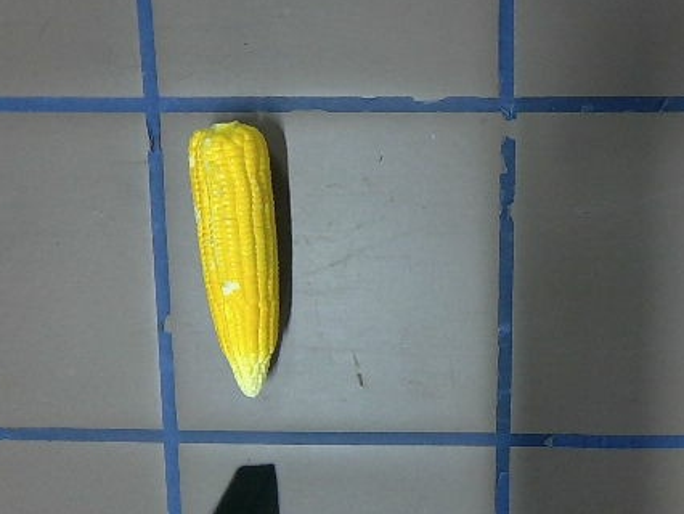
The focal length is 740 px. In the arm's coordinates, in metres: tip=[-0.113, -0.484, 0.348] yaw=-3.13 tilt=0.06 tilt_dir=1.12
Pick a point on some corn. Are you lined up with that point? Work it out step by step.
Corn: at (232, 183)
Where the gripper would land: (472, 217)
Offset right in the picture ≈ -0.151 m
Offset up in the picture ≈ 0.027 m
Picture right, in the arm's axes = (cos(yaw), sin(yaw)) = (cos(-3.13), sin(-3.13)) = (-1.000, -0.012)
Picture up, in the arm's axes = (-sin(yaw), cos(yaw)) = (0.012, -1.000)
Move = offset right × picture right + offset up × picture up = -0.151 × (-1.000, -0.012) + 0.027 × (0.012, -1.000) = (0.151, -0.025) m
Goal = tip + move = (-0.113, -0.484) + (0.151, -0.025) = (0.038, -0.509) m
Distance to move = √(0.151² + (-0.025)²) = 0.153 m
Lined up (within 0.02 m)? 0.153 ≥ 0.02, so no
